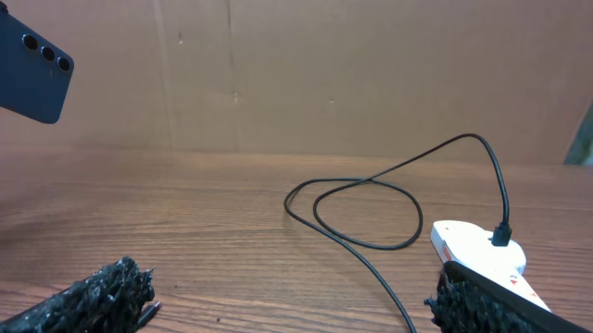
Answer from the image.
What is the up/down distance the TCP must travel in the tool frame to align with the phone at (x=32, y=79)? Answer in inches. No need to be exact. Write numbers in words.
up by one inch

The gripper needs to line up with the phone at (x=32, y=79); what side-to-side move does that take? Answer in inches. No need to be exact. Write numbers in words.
left by ten inches

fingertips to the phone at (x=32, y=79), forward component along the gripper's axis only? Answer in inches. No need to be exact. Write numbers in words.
eight inches

